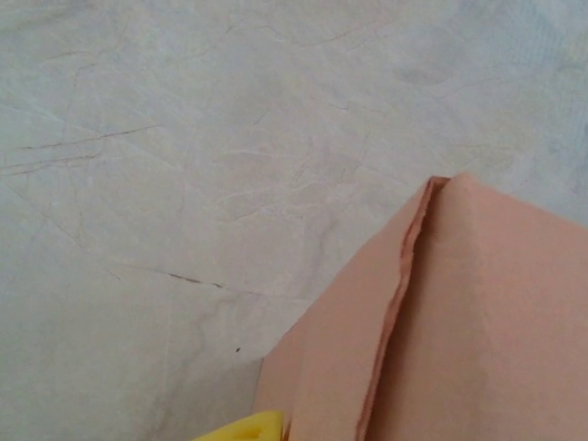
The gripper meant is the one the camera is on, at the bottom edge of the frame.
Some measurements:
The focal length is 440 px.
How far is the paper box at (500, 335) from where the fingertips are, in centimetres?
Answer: The paper box at (500, 335) lies roughly 5.9 cm from the fingertips.
